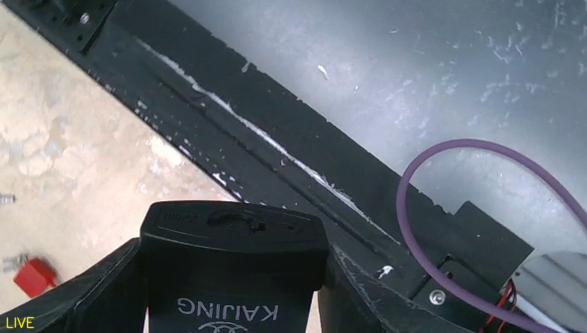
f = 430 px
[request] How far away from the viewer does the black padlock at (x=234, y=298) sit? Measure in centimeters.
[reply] 12.3
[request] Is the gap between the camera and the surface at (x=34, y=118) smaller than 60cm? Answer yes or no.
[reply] Yes
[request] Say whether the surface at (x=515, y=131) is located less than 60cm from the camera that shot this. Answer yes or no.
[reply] Yes
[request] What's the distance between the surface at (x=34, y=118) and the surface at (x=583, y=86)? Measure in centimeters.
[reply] 53.7
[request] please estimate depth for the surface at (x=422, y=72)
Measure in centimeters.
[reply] 39.4
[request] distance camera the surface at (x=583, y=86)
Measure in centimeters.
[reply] 37.5
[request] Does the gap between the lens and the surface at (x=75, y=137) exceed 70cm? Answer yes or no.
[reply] No
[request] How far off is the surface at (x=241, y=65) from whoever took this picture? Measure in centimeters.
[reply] 41.7
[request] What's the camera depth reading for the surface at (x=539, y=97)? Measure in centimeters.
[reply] 37.9
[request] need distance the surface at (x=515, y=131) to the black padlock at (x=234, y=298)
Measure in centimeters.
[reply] 33.7
